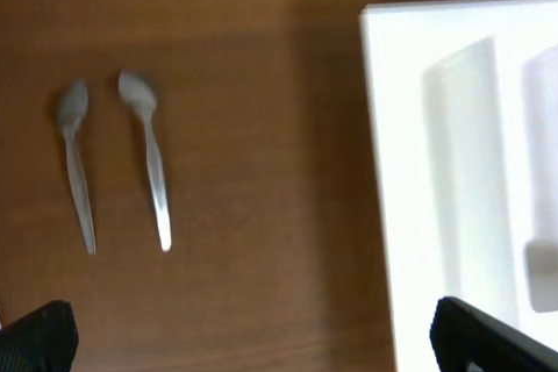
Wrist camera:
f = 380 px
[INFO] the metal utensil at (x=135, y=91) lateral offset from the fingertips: 0.093 m left
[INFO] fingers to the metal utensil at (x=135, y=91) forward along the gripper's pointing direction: 0.220 m
